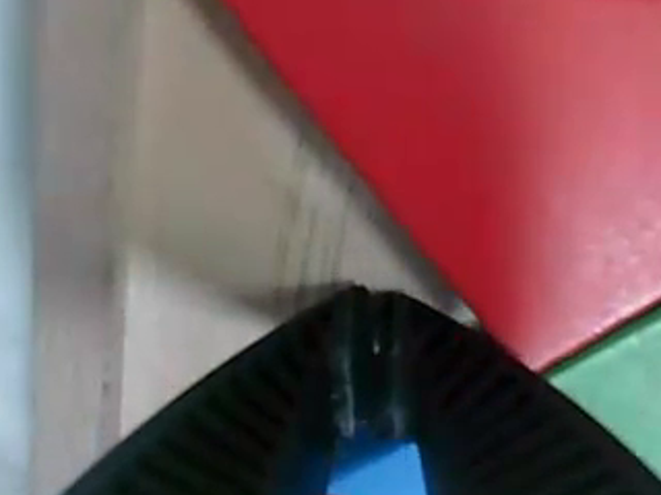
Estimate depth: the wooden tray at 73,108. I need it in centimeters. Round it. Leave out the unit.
11
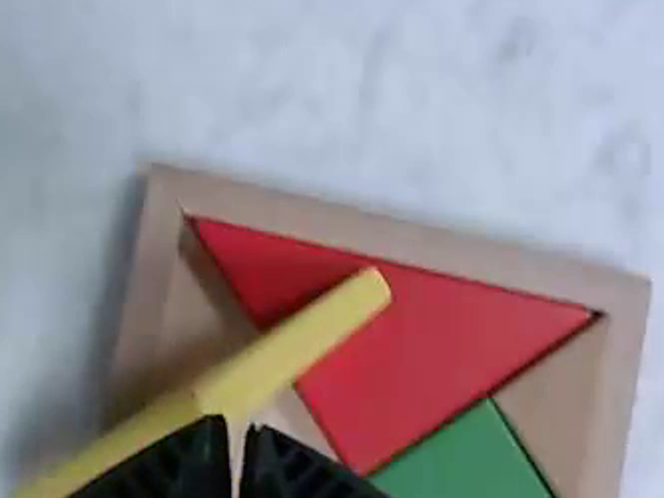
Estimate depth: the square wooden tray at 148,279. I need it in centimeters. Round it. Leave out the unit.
20
